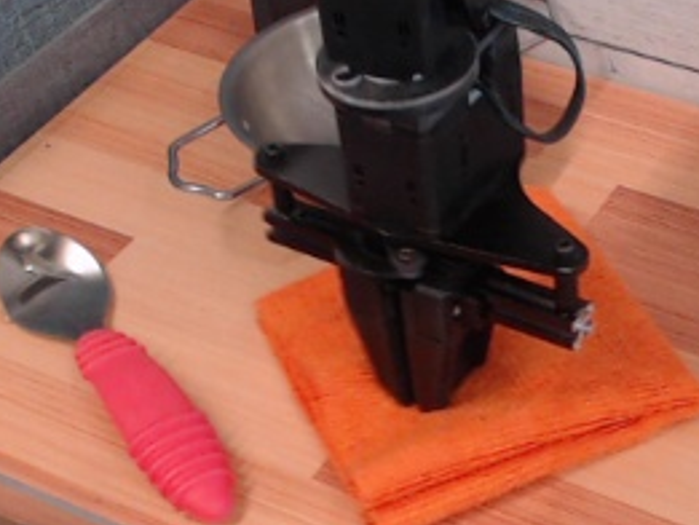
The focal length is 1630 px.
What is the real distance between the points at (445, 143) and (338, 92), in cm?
3.1
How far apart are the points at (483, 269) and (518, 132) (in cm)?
4.0
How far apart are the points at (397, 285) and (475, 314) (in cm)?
3.2
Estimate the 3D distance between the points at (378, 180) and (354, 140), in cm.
1.2
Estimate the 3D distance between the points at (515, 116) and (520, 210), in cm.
2.7
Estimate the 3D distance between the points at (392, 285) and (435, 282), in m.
0.02
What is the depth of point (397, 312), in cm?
45.8
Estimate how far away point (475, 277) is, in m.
0.43
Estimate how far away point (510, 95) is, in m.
0.43
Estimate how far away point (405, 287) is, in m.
0.46
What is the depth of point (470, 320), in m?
0.43
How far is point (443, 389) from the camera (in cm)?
45.6
